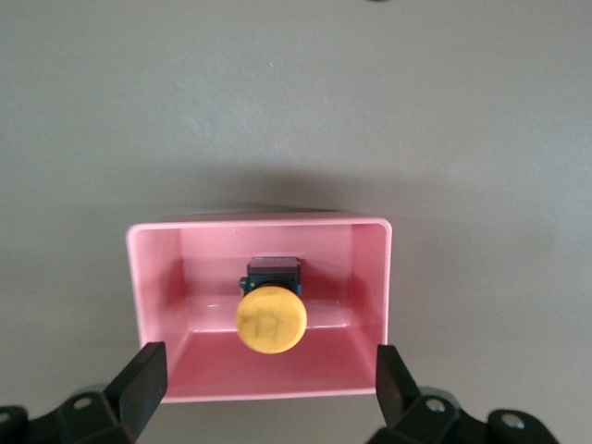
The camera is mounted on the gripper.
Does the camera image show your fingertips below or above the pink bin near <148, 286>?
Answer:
Below
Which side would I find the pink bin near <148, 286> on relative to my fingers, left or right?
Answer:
Left
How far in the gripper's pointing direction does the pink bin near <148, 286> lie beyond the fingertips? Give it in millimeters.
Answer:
About 44 mm
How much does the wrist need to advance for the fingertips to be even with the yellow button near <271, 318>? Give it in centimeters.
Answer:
About 3 cm
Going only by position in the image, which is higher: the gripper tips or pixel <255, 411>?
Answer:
The gripper tips
